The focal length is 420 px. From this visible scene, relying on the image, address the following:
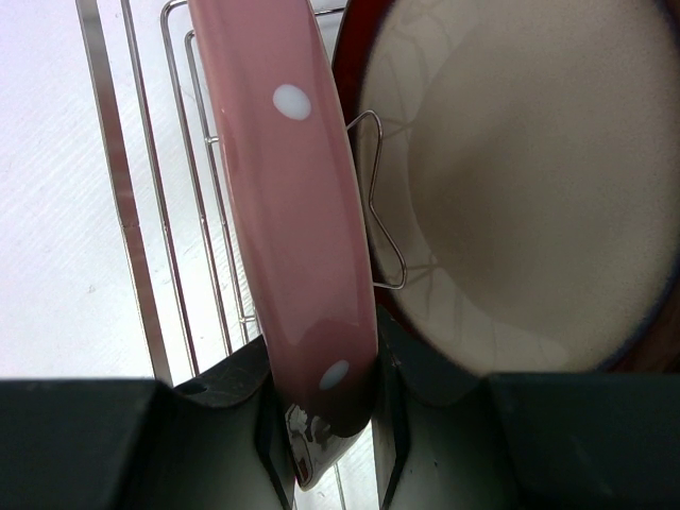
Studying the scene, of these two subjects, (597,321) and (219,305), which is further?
(219,305)

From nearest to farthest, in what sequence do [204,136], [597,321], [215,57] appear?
[215,57] < [597,321] < [204,136]

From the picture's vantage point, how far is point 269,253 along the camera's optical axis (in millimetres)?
80

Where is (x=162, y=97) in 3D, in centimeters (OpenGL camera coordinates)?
(-11.2, 10.1, -26.8)

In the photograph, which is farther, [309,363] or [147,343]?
[147,343]

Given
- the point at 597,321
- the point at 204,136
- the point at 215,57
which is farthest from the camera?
the point at 204,136

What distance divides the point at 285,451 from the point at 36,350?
26.6 cm

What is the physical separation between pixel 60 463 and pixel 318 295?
60 mm

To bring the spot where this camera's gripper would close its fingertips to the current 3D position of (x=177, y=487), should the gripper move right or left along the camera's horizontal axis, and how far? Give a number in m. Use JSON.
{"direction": "left", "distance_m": 0.016}

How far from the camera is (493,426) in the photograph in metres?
0.035

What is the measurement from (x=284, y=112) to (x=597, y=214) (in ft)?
0.302

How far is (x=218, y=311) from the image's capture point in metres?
0.275

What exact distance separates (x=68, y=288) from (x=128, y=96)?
132 mm

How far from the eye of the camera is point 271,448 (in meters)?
0.074

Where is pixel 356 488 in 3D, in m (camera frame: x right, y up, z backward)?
(0.014, -0.160, -0.283)

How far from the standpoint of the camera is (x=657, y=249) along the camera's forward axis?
0.339ft

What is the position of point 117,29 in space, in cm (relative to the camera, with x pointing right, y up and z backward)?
(-14.0, 14.3, -26.5)

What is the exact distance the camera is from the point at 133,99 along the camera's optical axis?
0.878 ft

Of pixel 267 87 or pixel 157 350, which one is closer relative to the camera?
pixel 267 87

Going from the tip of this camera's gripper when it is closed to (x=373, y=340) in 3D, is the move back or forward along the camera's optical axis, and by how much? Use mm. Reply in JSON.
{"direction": "back", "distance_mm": 51}

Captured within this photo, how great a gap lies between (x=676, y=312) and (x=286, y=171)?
0.329 feet

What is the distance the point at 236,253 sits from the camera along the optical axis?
274 millimetres

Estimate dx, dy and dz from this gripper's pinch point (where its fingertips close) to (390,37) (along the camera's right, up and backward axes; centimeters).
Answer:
(2.5, 11.9, -4.0)

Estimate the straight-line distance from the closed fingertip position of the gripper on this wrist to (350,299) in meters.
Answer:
0.059

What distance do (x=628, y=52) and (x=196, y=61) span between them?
0.242 meters

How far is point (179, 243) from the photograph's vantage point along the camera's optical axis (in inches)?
10.76

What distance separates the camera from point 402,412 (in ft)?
0.203
